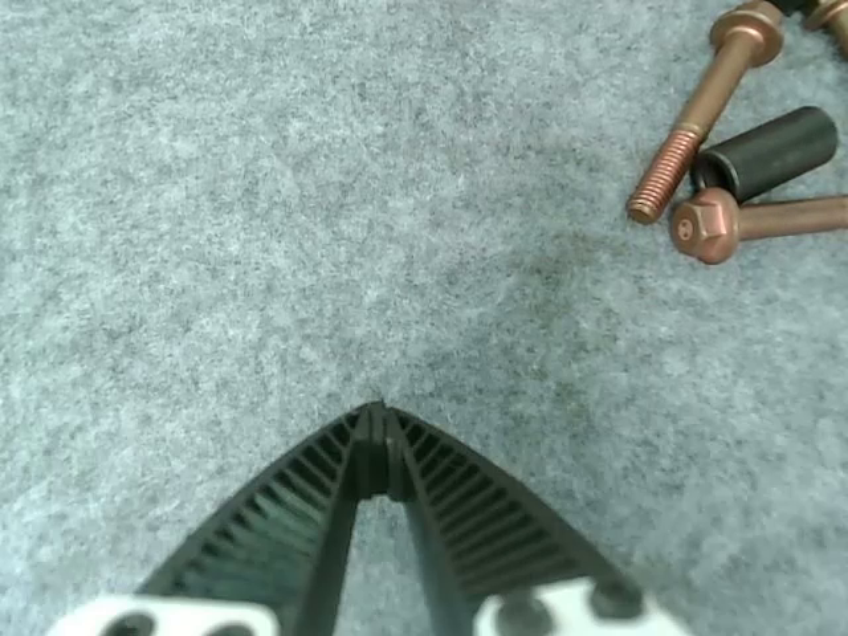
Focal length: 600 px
**Can the hand, opened 2 in, get around the sleeve?
[A] Yes [B] No**
A

**Let me know the depth of the bolt.
[A] 6.9 in [B] 20.7 in [C] 9.9 in [D] 14.3 in**
A

**Need depth of the sleeve from the camera.
[A] 4.1 in [B] 6.4 in**
B

